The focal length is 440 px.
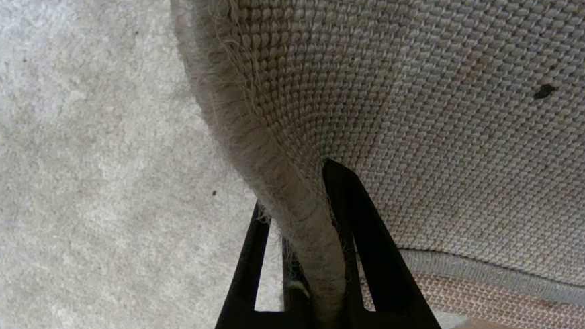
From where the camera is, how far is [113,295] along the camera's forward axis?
32.0cm

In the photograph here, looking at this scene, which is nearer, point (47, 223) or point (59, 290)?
point (47, 223)

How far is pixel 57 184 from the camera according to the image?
0.259 m

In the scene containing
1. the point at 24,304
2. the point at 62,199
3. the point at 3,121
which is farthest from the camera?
the point at 24,304

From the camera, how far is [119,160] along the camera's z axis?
0.825 ft

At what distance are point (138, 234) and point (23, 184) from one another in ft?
0.247

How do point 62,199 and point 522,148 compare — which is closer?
point 522,148

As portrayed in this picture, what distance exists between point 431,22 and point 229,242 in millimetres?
182

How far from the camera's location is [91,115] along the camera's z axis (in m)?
0.234

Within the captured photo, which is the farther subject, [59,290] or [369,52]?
[59,290]

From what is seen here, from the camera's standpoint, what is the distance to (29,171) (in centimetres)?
25.2

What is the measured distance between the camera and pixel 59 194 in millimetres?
263

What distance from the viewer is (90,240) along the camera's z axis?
286 mm

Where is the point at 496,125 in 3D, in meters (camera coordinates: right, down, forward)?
(0.105, -0.020, 0.231)

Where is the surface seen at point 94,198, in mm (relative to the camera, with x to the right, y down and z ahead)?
(-124, 21, 266)

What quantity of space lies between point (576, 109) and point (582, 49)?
0.031 metres

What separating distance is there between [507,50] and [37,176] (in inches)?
10.36

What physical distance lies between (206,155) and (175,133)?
0.022m

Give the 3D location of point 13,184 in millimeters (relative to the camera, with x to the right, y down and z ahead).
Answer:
(-169, 12, 256)

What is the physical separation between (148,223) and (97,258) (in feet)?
0.174

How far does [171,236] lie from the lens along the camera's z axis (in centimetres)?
28.8

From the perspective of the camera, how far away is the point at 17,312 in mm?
324

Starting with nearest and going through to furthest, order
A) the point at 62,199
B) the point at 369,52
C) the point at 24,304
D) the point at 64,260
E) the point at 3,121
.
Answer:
the point at 369,52, the point at 3,121, the point at 62,199, the point at 64,260, the point at 24,304
